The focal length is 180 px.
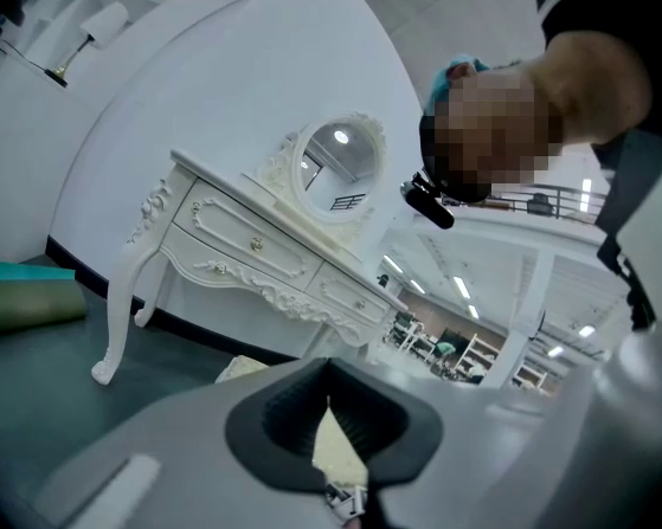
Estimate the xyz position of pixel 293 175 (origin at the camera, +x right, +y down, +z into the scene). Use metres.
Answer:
(-0.172, -0.412, 0.769)

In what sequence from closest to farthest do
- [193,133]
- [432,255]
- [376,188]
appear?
[193,133] < [376,188] < [432,255]

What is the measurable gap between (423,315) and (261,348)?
22.393 feet

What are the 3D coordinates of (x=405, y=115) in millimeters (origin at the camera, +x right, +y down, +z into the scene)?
(523, -1035, 993)

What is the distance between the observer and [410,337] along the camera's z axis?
552.8 centimetres

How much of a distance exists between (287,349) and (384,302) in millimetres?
711

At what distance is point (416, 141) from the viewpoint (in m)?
1.094

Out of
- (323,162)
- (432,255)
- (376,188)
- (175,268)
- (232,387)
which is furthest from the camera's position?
(432,255)

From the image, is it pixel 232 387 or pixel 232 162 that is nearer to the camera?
pixel 232 387

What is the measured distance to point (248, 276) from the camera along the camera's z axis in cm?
42.5

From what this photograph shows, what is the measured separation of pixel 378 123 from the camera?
872 mm

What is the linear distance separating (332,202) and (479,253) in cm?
342.3

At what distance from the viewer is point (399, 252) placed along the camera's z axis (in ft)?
16.948

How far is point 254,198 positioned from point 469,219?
3.241 metres

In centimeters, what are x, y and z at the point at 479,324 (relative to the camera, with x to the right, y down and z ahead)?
(520.4, 206.0, 508.6)

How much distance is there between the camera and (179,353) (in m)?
0.621

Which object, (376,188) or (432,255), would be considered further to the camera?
(432,255)

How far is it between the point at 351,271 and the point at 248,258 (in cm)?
31.2

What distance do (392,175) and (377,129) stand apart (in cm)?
29.5

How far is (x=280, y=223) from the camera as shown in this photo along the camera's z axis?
419mm

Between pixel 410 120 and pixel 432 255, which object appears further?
pixel 432 255

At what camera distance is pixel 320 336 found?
3.391 ft

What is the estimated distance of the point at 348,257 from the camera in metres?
0.894
